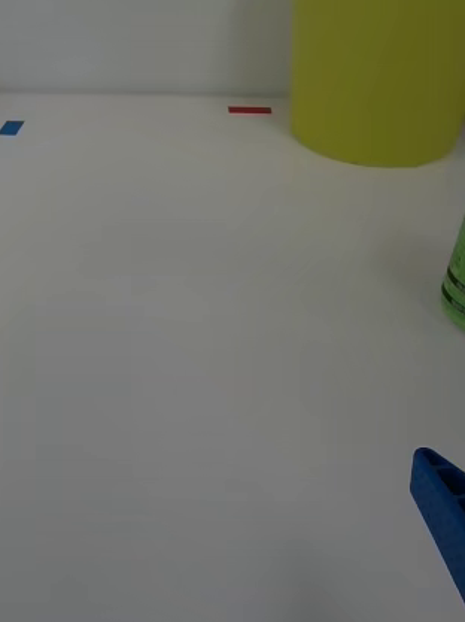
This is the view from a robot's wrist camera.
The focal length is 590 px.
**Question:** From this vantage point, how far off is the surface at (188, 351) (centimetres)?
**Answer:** 33.4 cm.

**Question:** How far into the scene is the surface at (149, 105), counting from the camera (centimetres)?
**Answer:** 62.9 cm.

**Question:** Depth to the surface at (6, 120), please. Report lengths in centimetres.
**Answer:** 58.7 cm.

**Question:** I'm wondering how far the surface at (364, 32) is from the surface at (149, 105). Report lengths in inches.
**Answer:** 10.3 in.

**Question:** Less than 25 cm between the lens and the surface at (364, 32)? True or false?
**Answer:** False.

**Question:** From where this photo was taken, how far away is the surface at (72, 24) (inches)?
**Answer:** 23.9 in.

